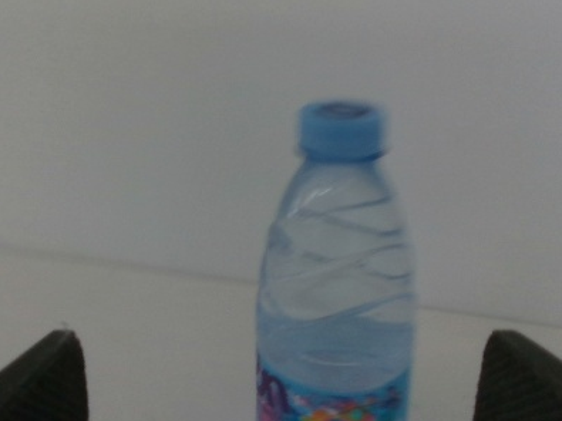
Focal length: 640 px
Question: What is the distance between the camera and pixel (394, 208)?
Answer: The estimated depth of pixel (394, 208) from the camera is 38.2 centimetres.

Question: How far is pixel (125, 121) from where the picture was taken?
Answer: Pixel (125, 121) is at a depth of 39.9 centimetres.

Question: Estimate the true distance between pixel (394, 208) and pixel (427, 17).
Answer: The distance separating pixel (394, 208) and pixel (427, 17) is roughly 10.9 centimetres.

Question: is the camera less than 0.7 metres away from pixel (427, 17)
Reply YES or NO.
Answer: YES.

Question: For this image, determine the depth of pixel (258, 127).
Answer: Pixel (258, 127) is at a depth of 38.0 centimetres.

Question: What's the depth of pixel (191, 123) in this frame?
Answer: The camera sees pixel (191, 123) at a depth of 38.9 centimetres.

